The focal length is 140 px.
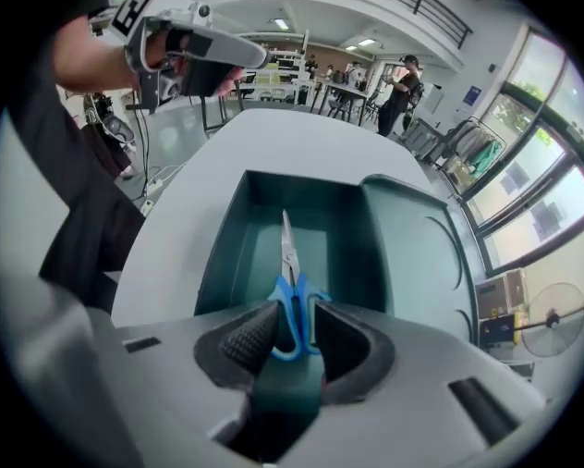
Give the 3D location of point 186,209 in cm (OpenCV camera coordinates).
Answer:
(-15.3, -3.4, 17.3)

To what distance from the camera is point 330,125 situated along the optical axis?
0.347m

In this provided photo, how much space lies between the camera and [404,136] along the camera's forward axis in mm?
2459

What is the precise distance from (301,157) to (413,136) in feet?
13.080

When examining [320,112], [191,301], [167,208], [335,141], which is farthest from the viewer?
[320,112]

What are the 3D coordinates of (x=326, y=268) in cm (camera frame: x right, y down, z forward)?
(4.4, 4.4, 17.0)

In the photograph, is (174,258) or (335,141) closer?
(174,258)

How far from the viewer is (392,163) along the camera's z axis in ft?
0.999

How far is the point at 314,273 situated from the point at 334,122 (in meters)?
0.459

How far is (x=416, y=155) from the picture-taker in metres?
2.116

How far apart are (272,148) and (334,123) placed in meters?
0.261

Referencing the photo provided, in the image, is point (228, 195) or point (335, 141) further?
point (335, 141)

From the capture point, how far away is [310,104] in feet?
9.303

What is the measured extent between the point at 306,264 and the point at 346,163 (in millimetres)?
235

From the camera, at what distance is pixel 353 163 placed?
27.1 cm

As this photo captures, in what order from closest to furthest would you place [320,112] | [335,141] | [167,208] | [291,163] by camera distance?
[167,208], [291,163], [335,141], [320,112]

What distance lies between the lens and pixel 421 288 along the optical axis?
4.12 inches

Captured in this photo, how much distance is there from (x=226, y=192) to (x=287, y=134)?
227 millimetres

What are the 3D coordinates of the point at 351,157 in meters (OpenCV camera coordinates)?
(0.137, -0.176, 0.281)

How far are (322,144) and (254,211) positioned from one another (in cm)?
23.8

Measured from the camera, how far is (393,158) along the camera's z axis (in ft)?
1.042

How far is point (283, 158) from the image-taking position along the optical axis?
246 mm

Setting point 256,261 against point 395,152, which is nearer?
point 256,261
